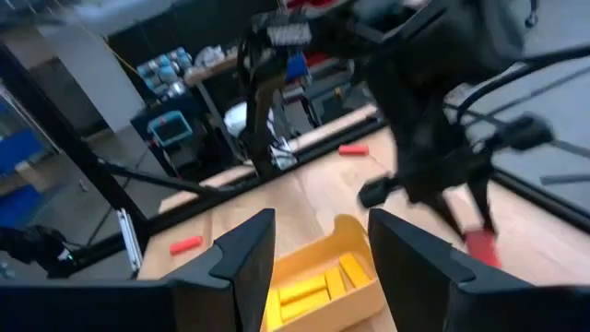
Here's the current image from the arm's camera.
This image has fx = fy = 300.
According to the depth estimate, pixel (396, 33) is 256 mm from the camera.
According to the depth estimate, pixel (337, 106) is 2516 mm from the camera.
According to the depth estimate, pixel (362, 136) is 800 mm from the camera.
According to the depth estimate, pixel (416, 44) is 242 mm from the camera.
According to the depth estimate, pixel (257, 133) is 664 mm from the camera.
